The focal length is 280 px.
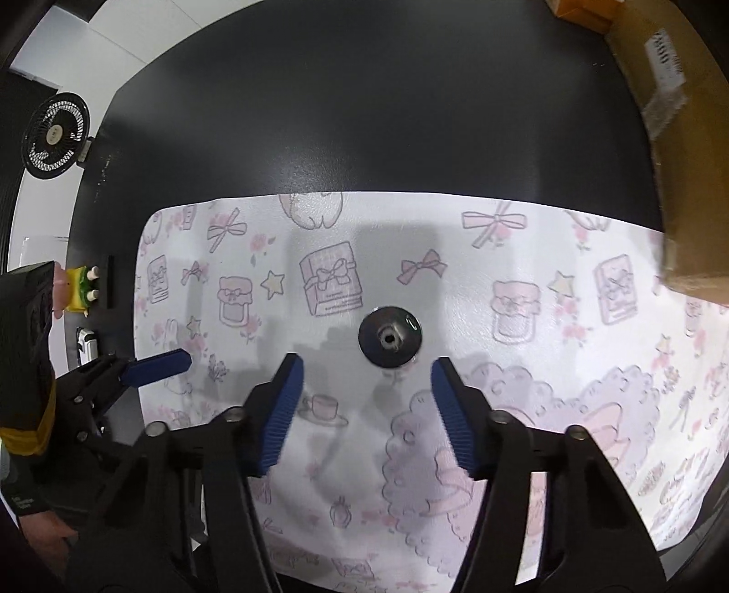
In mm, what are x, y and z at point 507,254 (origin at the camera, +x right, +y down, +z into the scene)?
(87, -24, 153)

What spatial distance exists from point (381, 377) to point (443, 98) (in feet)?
0.674

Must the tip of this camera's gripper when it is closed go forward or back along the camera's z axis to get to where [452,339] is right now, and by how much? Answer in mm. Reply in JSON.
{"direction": "forward", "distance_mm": 28}

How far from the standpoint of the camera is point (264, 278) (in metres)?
0.176

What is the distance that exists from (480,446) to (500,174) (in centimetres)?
16.3

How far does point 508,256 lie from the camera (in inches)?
6.03

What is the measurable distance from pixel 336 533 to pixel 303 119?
13.09 inches

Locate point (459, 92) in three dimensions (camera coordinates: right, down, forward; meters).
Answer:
(0.074, -0.156, 0.166)

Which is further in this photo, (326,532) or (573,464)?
(326,532)

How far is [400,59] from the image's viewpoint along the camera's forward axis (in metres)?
0.180

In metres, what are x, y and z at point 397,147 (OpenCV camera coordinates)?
(0.024, -0.104, 0.178)

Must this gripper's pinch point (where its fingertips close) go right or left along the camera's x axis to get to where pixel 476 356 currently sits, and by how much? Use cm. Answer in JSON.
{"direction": "right", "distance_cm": 6.6}

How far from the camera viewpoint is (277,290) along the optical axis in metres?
0.174

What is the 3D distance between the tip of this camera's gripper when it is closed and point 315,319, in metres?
0.055

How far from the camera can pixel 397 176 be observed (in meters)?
0.175

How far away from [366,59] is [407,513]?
374 millimetres

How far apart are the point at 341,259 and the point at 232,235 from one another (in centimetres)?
8.5

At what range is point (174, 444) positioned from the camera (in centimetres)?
6.6

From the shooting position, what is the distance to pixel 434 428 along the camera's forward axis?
15.6cm

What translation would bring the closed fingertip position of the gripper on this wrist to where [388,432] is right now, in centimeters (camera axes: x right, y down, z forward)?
(1.5, 4.9, 3.1)

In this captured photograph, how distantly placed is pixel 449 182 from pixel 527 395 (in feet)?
0.477

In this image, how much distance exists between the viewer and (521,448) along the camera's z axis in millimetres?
61

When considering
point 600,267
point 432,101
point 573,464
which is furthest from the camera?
point 432,101

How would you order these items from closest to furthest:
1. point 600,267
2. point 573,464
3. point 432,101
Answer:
point 573,464 < point 600,267 < point 432,101

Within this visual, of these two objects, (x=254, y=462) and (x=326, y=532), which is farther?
(x=326, y=532)

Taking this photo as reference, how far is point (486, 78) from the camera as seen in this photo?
6.23 inches
